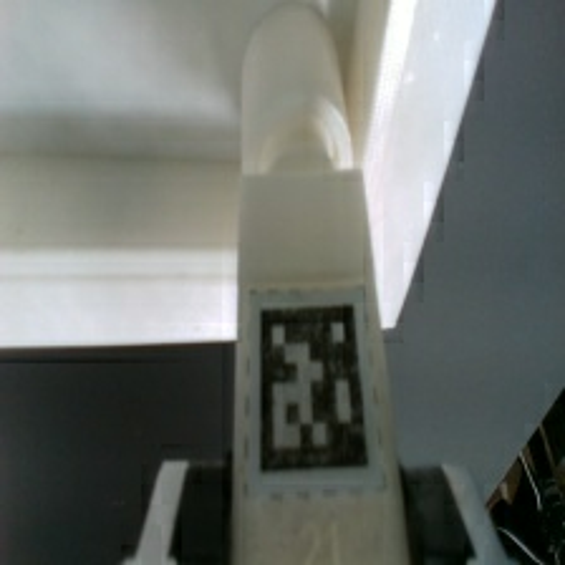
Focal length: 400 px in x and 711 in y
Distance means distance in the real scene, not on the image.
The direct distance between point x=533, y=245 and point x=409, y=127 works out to 0.11 meters.
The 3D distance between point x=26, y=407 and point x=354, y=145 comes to 0.19 meters.
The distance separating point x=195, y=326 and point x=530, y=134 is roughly 0.14 meters.
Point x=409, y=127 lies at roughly 0.11 meters from the camera.
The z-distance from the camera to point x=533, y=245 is 0.19 meters.
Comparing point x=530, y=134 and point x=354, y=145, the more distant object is point x=530, y=134.
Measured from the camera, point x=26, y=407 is 0.21 meters away.
